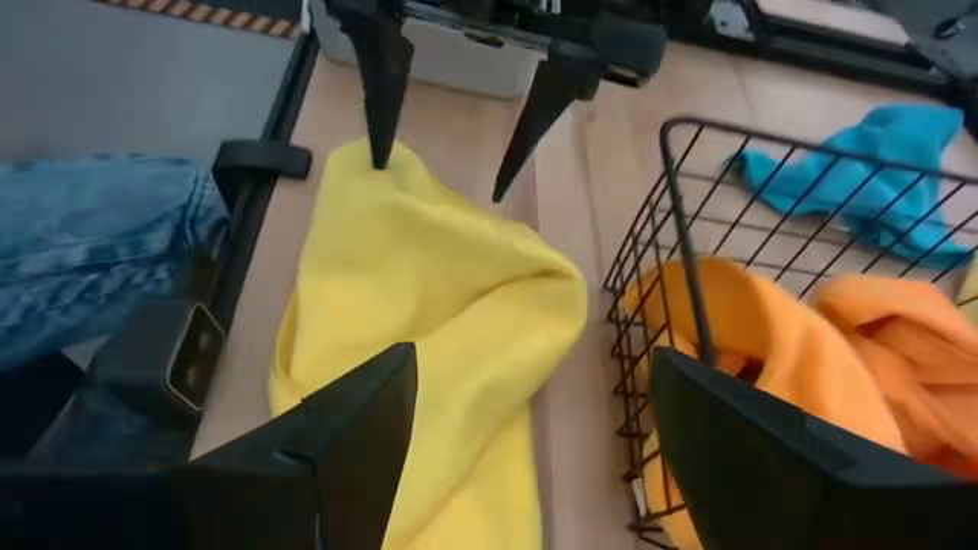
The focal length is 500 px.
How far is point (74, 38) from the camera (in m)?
1.423
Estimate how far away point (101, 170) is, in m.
0.353
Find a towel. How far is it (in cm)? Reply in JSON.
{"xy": [911, 335], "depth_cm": 27.5}
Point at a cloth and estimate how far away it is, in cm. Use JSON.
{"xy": [436, 275], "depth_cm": 27.8}
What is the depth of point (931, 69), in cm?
59.3
